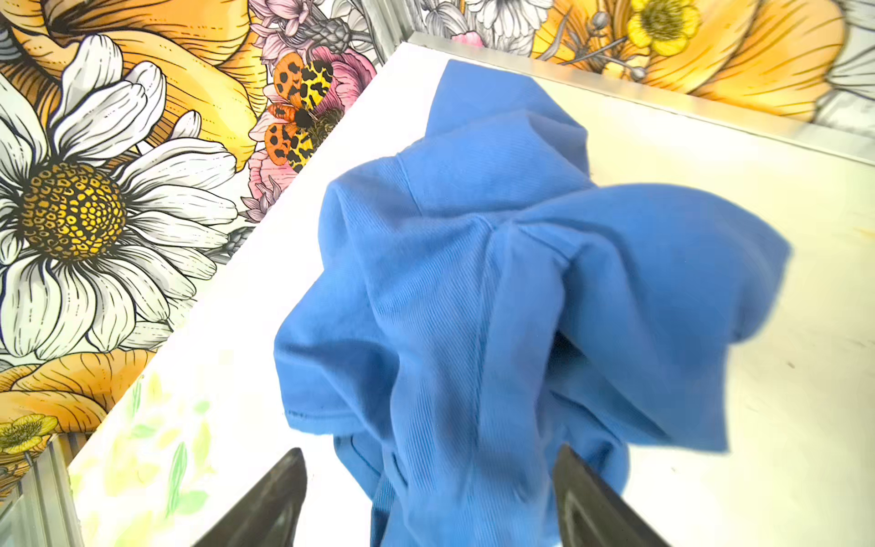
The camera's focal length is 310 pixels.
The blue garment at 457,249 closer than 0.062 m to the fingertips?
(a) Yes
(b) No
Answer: b
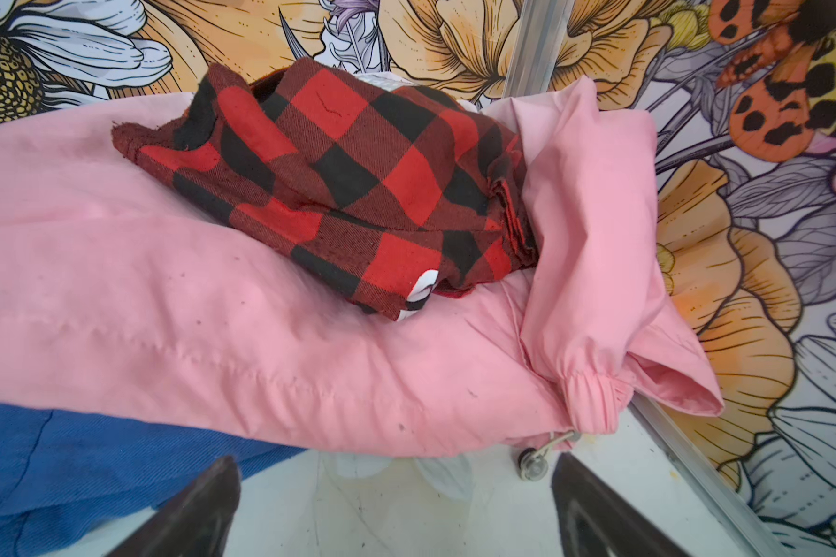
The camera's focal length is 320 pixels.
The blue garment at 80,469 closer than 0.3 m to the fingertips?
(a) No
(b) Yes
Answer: b
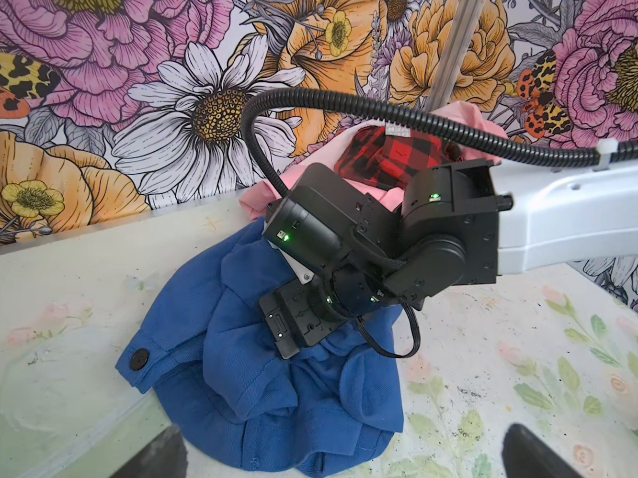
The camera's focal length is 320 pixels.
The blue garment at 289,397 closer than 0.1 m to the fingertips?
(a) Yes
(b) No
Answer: b
